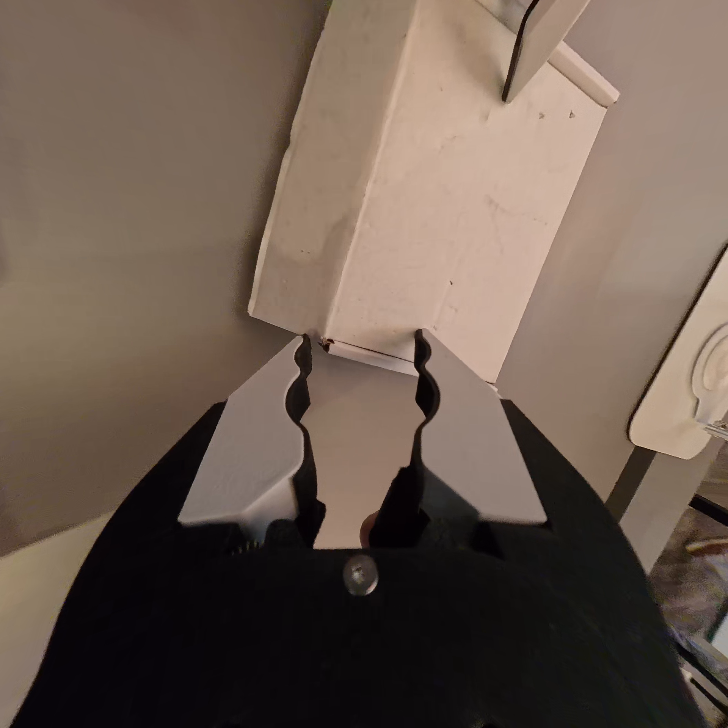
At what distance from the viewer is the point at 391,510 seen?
78 mm

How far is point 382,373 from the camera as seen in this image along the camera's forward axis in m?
0.211

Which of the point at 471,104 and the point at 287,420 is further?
the point at 471,104

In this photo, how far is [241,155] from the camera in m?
0.151

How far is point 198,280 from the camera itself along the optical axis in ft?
0.527

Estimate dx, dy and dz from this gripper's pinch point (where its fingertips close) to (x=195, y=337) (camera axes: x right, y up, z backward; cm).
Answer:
(-9.3, 0.0, -1.5)

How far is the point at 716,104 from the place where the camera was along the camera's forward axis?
0.235 m

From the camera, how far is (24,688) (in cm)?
19.1

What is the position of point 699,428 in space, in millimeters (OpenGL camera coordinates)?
(395, -76, -360)

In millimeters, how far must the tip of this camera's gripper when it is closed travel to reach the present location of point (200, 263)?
93

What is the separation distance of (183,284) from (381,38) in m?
0.139

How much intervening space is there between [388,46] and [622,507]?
48.5 centimetres

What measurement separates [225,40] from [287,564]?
205mm

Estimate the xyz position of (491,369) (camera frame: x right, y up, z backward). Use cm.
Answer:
(7.2, -0.3, -17.3)

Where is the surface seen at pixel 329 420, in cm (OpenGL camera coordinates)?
(-2.4, -3.9, -20.8)

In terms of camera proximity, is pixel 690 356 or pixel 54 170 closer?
pixel 54 170

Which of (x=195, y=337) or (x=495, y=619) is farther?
(x=195, y=337)

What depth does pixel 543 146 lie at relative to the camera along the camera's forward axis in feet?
0.478

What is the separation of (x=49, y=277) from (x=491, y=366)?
223mm

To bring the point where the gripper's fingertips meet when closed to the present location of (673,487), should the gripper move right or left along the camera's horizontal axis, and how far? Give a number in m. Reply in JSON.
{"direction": "right", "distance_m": 0.395}

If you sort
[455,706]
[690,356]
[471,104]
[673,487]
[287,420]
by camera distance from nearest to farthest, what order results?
[455,706], [287,420], [471,104], [690,356], [673,487]

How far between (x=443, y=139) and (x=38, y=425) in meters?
0.238

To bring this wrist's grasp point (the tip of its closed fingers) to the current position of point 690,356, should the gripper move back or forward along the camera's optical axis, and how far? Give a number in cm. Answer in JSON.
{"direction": "forward", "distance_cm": 16.1}

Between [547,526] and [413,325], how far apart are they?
0.340 feet

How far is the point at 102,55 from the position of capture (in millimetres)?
127

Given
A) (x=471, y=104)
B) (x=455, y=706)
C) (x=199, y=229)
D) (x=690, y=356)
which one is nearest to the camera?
(x=455, y=706)

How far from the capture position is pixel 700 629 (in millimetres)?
2988
